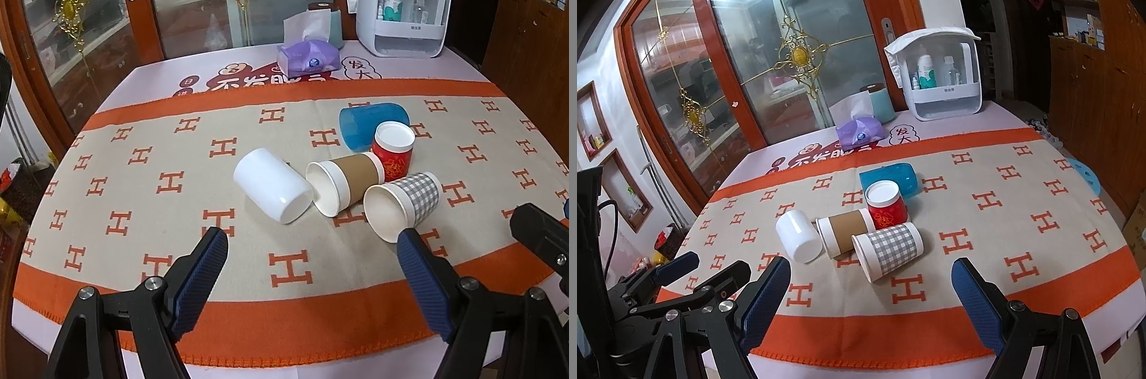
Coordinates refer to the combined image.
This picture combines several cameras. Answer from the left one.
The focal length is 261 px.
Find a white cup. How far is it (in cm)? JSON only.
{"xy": [272, 190], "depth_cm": 30.1}
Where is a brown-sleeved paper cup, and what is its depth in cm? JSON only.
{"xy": [346, 182], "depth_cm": 29.6}
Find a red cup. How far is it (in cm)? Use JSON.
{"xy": [393, 153], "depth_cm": 32.1}
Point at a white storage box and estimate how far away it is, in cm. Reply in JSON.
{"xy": [401, 13], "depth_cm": 61.8}
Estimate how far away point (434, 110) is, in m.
0.509
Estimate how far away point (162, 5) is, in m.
0.636
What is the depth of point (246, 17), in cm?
74.6
